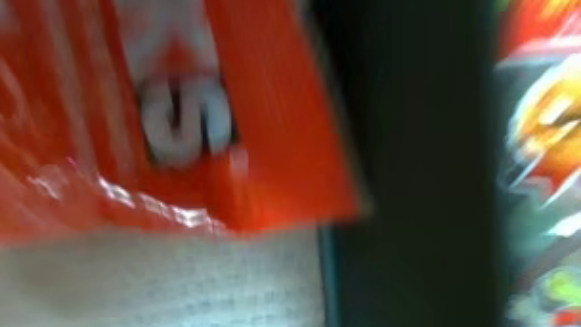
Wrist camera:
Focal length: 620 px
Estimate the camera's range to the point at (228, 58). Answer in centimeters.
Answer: Its depth is about 11.7 centimeters.
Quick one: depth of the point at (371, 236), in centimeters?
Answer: Close to 12.5 centimeters.
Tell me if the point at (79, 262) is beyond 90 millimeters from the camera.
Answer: Yes
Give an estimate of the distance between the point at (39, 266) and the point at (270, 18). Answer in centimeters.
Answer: 7.8 centimeters or so.
